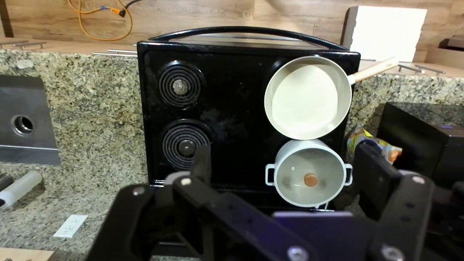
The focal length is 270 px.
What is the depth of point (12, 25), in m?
1.717
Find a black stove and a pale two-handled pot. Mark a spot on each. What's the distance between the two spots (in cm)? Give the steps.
Black stove: at (207, 73), depth ~ 92.0 cm
Pale two-handled pot: at (310, 167), depth ~ 95.4 cm
Gap across the image ~ 49.3 cm
Depth gap = 95.4 - 92.0 = 3.4 cm
Total distance = sqrt(gap across the image**2 + depth gap**2) = sqrt(49.3**2 + 3.4**2) = 49.4 cm
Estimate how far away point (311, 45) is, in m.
0.958
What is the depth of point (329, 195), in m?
0.956
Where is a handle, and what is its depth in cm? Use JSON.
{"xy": [303, 37], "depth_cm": 95.0}
